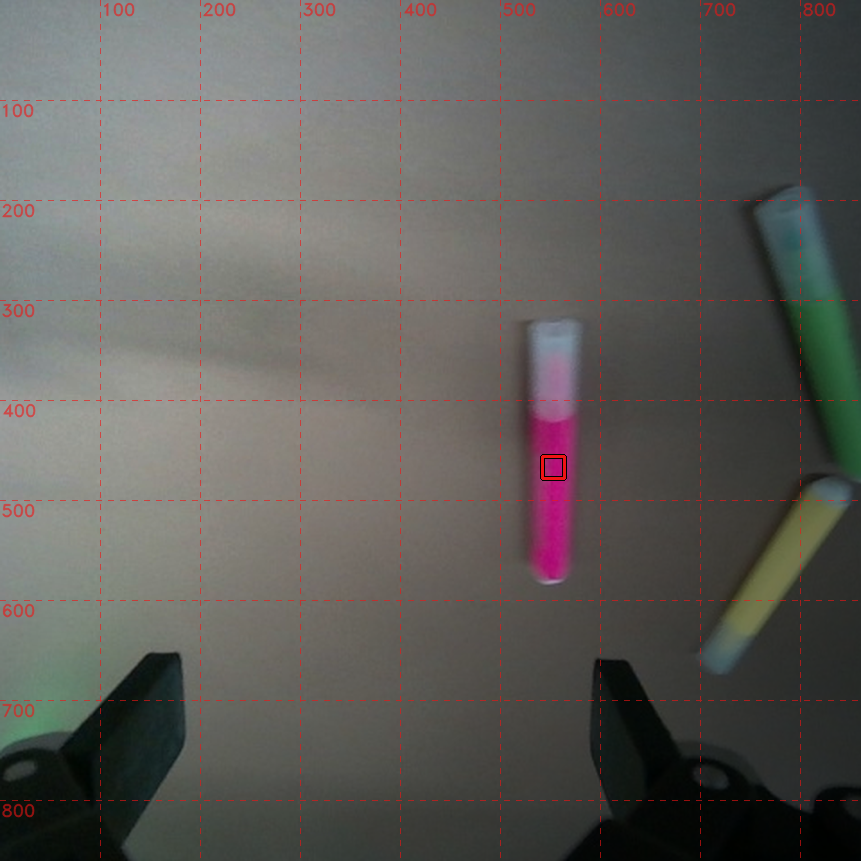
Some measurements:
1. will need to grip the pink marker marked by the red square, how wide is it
approx. 18 mm
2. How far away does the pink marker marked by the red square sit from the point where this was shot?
approx. 275 mm
